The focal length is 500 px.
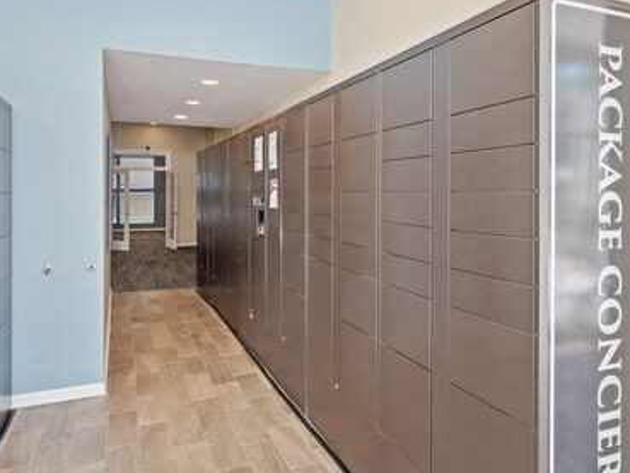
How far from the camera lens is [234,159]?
5.23 meters

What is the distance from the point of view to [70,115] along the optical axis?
383 cm

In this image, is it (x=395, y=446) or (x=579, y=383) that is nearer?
(x=579, y=383)

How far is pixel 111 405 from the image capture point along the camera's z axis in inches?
149

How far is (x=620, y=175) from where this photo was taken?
149cm

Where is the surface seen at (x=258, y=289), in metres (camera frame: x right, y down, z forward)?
(-0.47, 0.45, 4.43)

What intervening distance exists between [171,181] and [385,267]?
328 inches

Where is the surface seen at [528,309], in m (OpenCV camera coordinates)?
(0.63, 0.21, 1.45)

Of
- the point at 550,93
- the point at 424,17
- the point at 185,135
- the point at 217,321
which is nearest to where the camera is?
the point at 550,93

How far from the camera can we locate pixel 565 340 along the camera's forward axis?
144 cm

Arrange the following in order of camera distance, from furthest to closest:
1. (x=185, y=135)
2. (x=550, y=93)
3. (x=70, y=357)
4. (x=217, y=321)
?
(x=185, y=135) > (x=217, y=321) > (x=70, y=357) > (x=550, y=93)

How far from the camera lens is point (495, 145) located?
1553 millimetres

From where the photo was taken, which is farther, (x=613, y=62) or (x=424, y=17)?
(x=424, y=17)

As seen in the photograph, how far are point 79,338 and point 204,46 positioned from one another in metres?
2.46

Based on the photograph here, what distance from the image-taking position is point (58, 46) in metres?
3.76

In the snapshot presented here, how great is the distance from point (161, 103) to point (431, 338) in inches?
207

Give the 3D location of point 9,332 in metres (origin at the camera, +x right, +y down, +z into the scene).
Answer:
(-2.11, 0.65, 3.72)

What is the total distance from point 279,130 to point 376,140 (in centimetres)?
152

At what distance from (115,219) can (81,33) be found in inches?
240

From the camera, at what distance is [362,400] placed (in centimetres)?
259

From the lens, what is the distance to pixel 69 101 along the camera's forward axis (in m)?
3.82

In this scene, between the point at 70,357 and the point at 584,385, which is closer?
the point at 584,385

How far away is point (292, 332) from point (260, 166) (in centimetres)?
145
